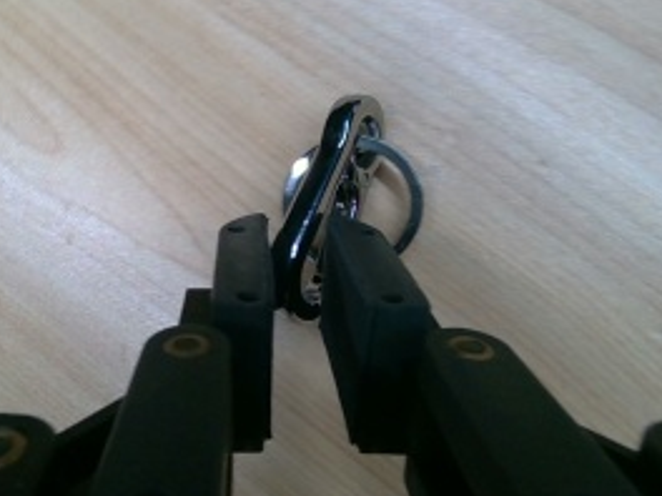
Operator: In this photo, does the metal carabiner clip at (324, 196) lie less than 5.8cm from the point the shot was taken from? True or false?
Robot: false
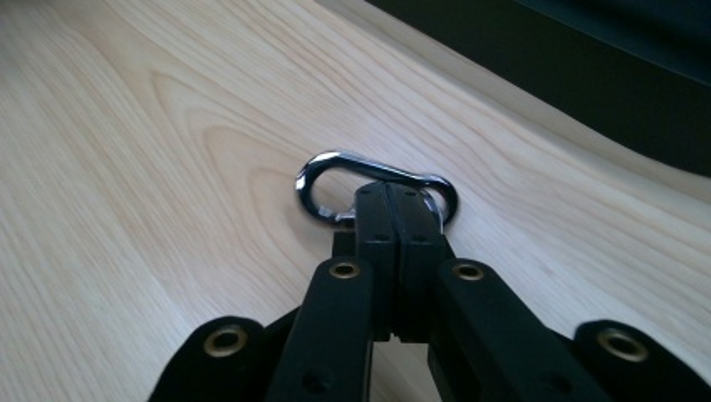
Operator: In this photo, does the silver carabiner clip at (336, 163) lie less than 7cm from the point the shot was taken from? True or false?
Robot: false
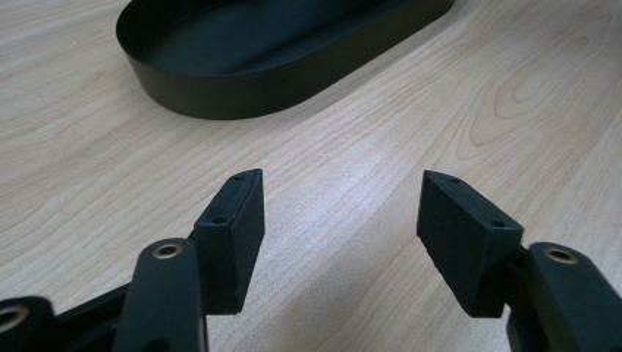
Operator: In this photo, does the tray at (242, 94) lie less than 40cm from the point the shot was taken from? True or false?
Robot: true
